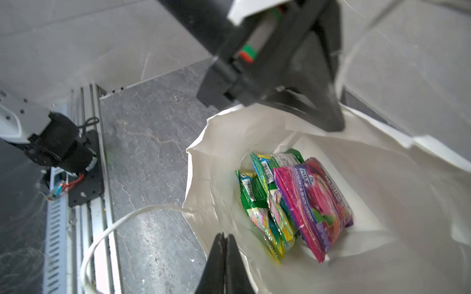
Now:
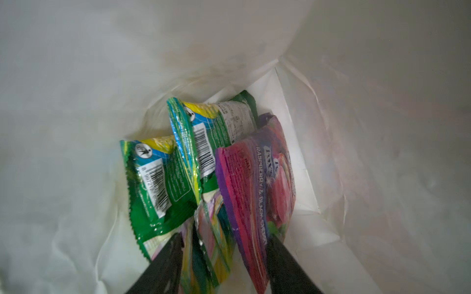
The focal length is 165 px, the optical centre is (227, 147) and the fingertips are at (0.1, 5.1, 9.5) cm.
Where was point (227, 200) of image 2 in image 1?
[281, 192]
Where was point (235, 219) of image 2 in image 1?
[289, 203]
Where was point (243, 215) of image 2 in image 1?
[293, 201]
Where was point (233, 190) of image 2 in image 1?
[284, 187]
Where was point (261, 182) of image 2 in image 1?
[300, 184]
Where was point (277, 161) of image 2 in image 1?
[311, 176]
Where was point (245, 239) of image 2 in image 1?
[298, 216]
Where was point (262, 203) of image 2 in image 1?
[304, 196]
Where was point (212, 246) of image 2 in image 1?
[279, 218]
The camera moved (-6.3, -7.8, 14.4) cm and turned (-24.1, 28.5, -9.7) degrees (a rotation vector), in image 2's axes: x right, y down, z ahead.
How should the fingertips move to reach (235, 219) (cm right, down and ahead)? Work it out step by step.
Same point in image 1: (289, 203)
Lens distortion: small
With the camera's turn undone = (289, 203) rotated by (24.1, -28.5, 9.7) degrees = (199, 132)
Disparity in y = 132 - 219 = -87 px
Pixels from centre = 132 - 147 = -15 px
Depth = (focal length * move down - pixels from centre * move ahead) / disparity = (165 * (-7.8) - (-15) * 14.4) / (-87) = (-1287 - (-216)) / (-87) = -1071 / (-87) = 12.3 cm
Right of the camera ≈ 0.6 cm
Down from the camera ≈ 5.0 cm
Offset = (right, down, depth) - fingertips = (0.6, 5.0, 12.3) - (0.1, 5.1, 9.5) = (0.5, -0.1, 2.8) cm
Between the fingers? no
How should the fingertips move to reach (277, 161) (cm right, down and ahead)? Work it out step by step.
Same point in image 1: (311, 176)
Lens distortion: small
With the camera's turn undone = (311, 176) rotated by (24.1, -28.5, 9.7) degrees = (222, 111)
Disparity in x = 222 - 277 = -55 px
Pixels from centre = 222 - 227 = -5 px
Depth = (focal length * move right - pixels from centre * move ahead) / disparity = (165 * (-6.3) - (-5) * 14.4) / (-55) = (-1039.5 - (-72)) / (-55) = -967.5 / (-55) = 17.6 cm
Right of the camera = (x - centre x) * depth / focal length = (277 - 227) * 17.6 / 165 = 5.3 cm
Down from the camera = (y - centre y) * depth / focal length = (161 - 147) * 17.6 / 165 = 1.5 cm
Offset = (right, down, depth) - fingertips = (5.3, 1.5, 17.6) - (0.1, 5.1, 9.5) = (5.2, -3.6, 8.1) cm
Between the fingers? no
